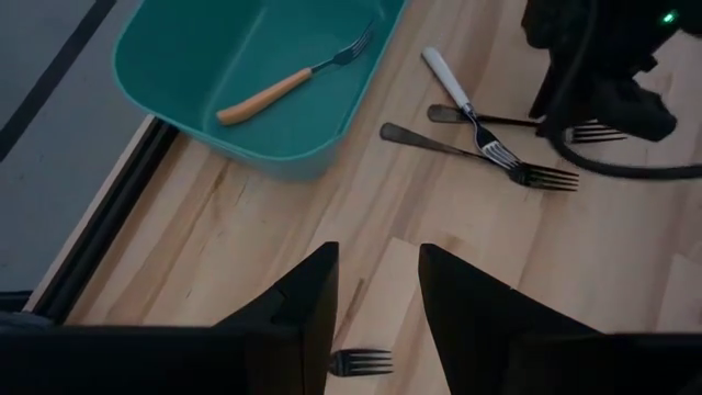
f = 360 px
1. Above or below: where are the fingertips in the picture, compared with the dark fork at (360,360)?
Above.
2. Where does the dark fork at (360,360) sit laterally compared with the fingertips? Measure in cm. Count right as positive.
-0.4
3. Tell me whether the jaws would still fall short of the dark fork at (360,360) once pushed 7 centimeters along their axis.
Yes.
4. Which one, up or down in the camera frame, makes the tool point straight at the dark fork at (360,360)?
down
